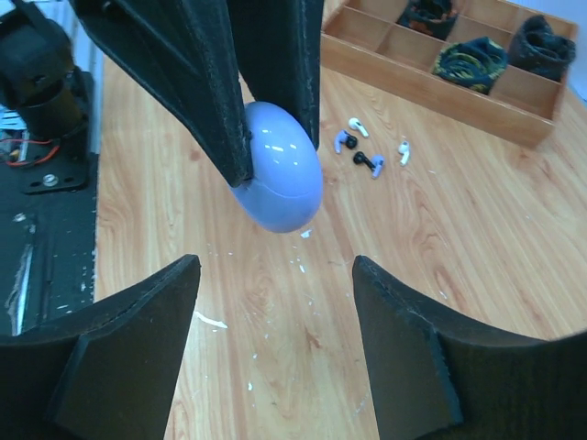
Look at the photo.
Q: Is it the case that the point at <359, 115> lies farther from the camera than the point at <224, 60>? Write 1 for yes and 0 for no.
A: 1
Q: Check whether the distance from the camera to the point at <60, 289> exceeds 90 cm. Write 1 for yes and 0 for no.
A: 0
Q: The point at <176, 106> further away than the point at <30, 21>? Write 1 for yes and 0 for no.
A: 0
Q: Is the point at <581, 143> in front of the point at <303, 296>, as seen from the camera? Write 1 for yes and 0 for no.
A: 0
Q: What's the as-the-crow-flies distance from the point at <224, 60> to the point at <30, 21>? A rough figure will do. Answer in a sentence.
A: The Euclidean distance from the point at <224, 60> to the point at <30, 21> measures 35 cm.
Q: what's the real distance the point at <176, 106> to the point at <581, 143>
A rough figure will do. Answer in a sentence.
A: The vector from the point at <176, 106> to the point at <581, 143> has a length of 60 cm.
